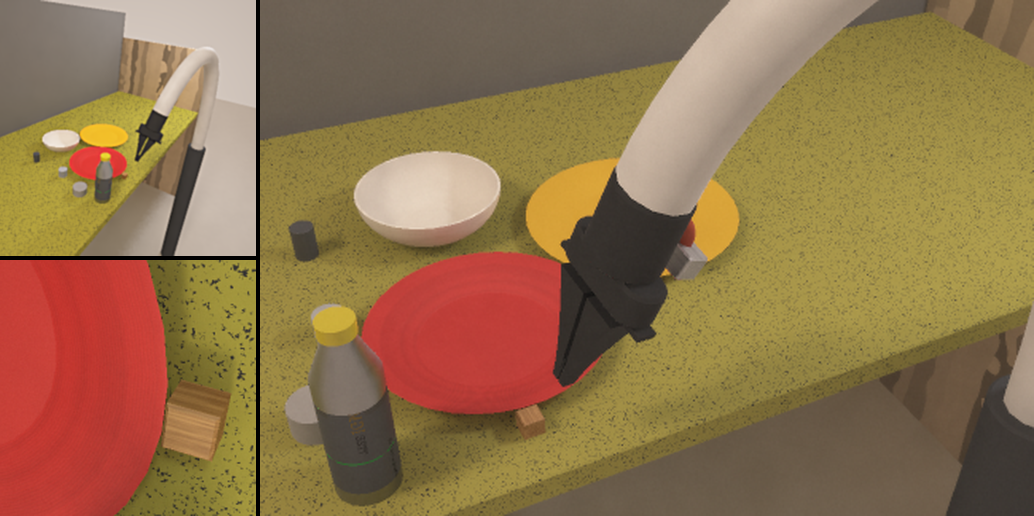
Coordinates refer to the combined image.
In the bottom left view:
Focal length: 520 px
the block at (196,420) camera depth - 18.2 centimetres
camera-to-point at (239,488) distance - 21.5 centimetres
lens-to-point at (234,502) distance - 22.0 centimetres
estimated depth of the point at (198,305) - 18.2 centimetres
